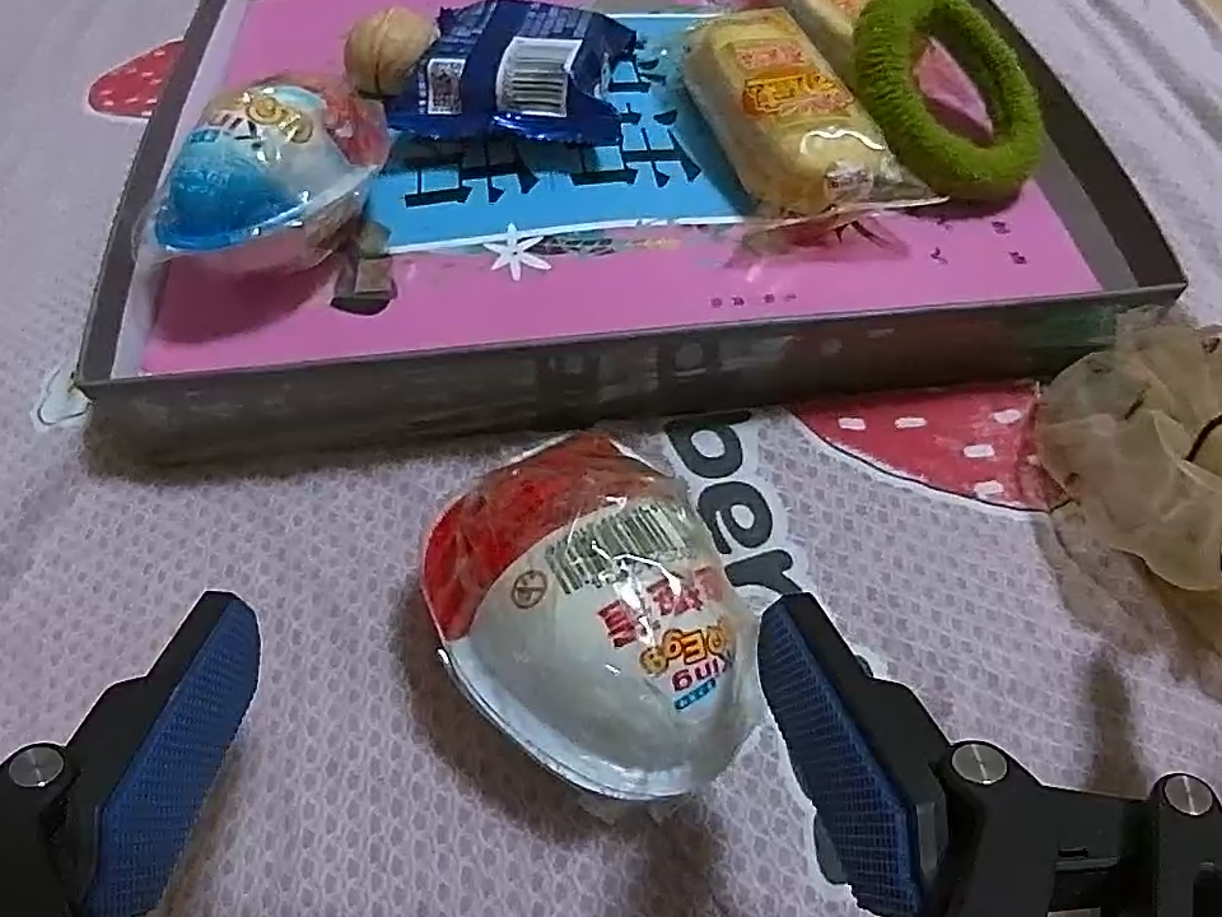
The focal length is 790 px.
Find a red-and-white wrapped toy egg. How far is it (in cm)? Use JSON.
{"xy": [593, 641], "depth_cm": 11.5}
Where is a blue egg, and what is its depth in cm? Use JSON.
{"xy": [259, 159], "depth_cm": 18.0}
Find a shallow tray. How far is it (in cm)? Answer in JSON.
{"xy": [593, 380], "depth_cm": 17.7}
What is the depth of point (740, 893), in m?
0.122
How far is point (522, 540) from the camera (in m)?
0.126
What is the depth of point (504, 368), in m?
0.170
